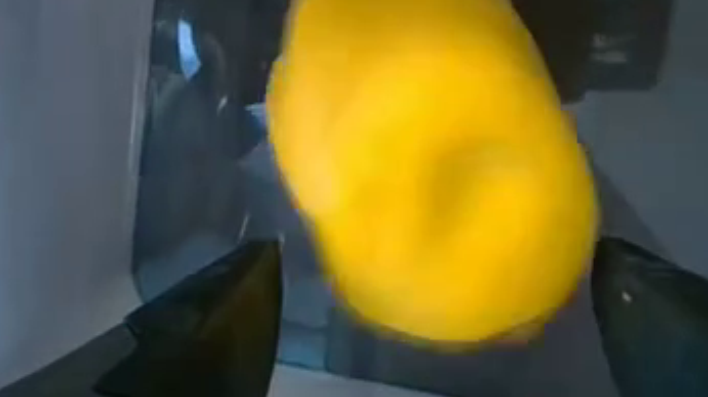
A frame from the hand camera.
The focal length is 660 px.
[request] Which of the point at 408,68 or the point at 647,131 is the shorter distance from the camera?
[reply] The point at 408,68
[request] How big is the depth gap between the point at 608,101 and the point at 475,84? No need to be exact.
[reply] 2 inches
[request] What is the depth value of the blurred yellow lemon at 432,142? No need to be exact.
[reply] 4 inches
[request] Please identify which of the point at 496,72 and the point at 248,66 is nearest the camera.
[reply] The point at 496,72
[request] Estimate depth: the point at 618,377. No need to be exact.
[reply] 4 inches
[request] If you measured straight from the blurred yellow lemon at 432,142 to the point at 647,131 with a ruler, what would you get? No need to be exact.
[reply] 3 inches
